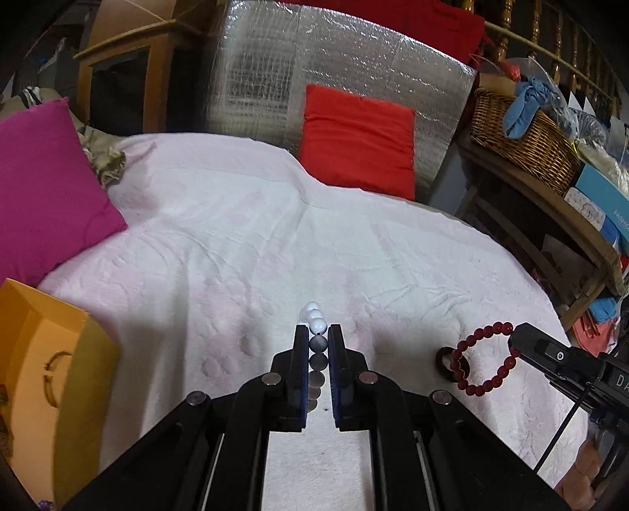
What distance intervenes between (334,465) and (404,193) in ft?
2.464

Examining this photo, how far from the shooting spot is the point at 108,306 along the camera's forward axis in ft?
0.627

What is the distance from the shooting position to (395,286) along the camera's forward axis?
0.310 metres

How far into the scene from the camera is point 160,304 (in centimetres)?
21.0

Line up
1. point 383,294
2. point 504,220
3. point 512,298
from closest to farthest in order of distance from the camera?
point 383,294
point 512,298
point 504,220

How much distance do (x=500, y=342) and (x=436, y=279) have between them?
0.147 meters

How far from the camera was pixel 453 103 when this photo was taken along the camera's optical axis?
0.649 metres

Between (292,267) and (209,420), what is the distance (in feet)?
0.800

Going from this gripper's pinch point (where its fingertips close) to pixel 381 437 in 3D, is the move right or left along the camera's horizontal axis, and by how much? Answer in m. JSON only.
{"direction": "right", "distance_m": 0.019}

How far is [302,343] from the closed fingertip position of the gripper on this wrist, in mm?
27

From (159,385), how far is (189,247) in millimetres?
182

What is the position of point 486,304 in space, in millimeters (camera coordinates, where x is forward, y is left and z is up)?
(323, -284, -58)

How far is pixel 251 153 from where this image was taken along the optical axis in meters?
0.459

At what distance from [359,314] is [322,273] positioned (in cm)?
7.5

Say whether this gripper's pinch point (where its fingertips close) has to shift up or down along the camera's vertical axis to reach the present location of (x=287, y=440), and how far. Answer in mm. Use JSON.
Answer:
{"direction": "down", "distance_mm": 99}

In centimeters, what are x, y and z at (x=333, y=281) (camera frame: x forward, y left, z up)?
(29.6, -2.3, -1.4)

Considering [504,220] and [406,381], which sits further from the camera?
[504,220]

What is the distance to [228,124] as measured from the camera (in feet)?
2.441

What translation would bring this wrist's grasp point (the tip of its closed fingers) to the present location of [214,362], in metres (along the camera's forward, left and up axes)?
(0.056, 0.087, -0.046)

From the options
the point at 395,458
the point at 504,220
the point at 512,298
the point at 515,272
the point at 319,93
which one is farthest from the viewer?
the point at 504,220

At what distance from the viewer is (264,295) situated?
258 millimetres

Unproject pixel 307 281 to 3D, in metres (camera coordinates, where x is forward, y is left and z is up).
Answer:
(0.288, 0.009, -0.014)

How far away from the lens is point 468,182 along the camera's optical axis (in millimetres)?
931

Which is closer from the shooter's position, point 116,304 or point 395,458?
point 395,458

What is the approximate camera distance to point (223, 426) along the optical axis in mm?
65

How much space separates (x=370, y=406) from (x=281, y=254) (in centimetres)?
26.4

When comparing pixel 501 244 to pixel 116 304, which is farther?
pixel 501 244
